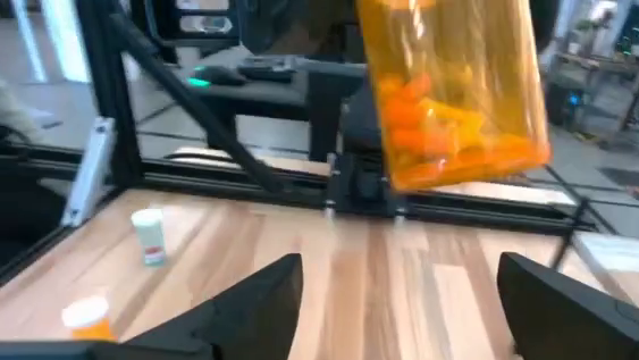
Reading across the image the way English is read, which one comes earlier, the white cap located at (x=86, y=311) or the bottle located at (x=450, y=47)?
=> the white cap
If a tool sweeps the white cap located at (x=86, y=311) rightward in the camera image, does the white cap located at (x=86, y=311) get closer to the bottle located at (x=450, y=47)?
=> yes
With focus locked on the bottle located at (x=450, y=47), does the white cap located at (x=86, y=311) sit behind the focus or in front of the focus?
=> behind the focus
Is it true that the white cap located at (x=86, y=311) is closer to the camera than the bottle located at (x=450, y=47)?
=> no
